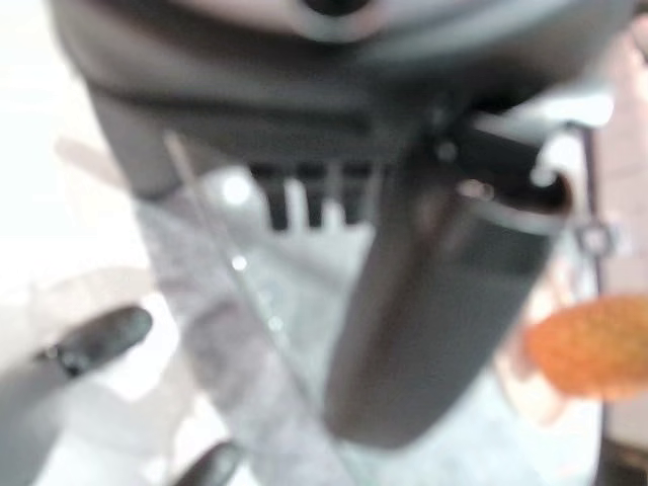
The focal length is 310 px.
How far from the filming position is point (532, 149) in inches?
2.10

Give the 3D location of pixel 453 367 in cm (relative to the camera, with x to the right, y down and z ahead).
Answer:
(2.6, 2.6, 7.0)

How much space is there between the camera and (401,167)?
0.211 ft

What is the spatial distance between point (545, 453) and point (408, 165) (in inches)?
13.77

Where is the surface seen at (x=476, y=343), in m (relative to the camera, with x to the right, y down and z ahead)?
(0.030, 0.019, 0.065)

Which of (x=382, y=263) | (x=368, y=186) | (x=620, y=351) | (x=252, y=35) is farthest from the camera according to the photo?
(x=620, y=351)

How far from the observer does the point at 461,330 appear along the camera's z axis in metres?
0.064

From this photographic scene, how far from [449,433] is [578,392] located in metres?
0.120

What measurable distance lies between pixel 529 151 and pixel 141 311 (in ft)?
1.989

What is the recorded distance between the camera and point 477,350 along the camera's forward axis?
6.7 centimetres

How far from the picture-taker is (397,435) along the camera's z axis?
9.1 cm

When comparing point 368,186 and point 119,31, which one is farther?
point 368,186

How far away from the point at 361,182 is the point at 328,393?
7.7 cm

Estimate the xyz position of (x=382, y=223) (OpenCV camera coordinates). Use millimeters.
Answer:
(10, -7, 69)

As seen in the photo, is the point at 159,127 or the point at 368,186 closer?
the point at 159,127

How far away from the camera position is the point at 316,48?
1.78 inches

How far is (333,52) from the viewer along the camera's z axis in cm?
4.6

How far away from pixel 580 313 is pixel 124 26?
0.317 meters

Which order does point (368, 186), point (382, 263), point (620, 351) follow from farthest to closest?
point (620, 351) → point (368, 186) → point (382, 263)

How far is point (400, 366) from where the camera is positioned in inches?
2.89

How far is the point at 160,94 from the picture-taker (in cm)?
5.4

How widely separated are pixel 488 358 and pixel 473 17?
6.4cm
